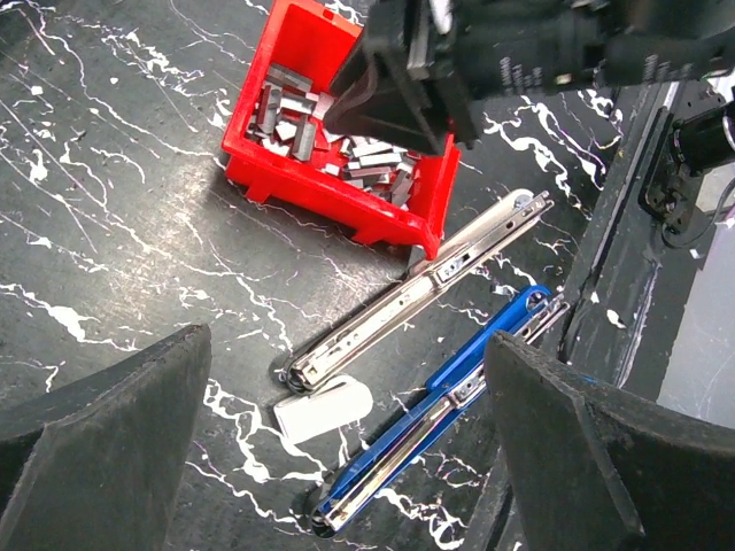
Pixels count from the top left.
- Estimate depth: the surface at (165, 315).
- About 33.8 cm
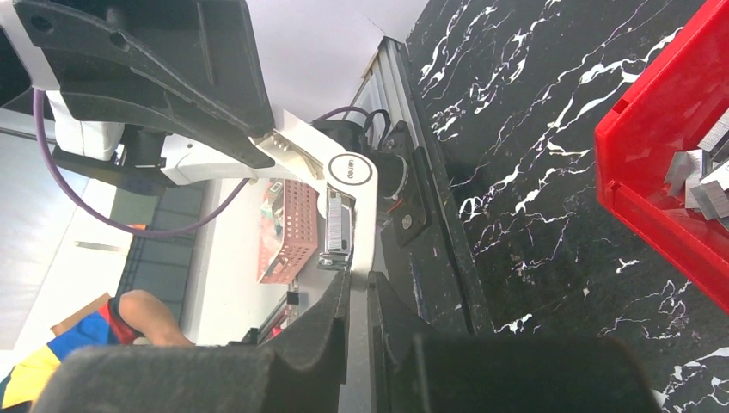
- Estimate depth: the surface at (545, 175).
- About 33.0 cm
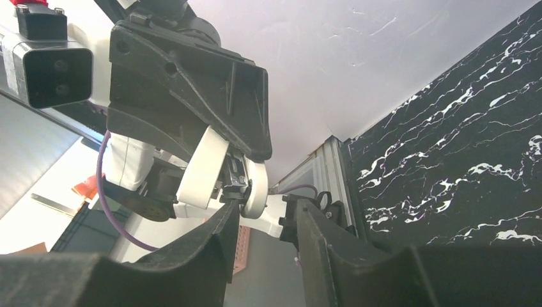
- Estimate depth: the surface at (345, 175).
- About 65.4 cm
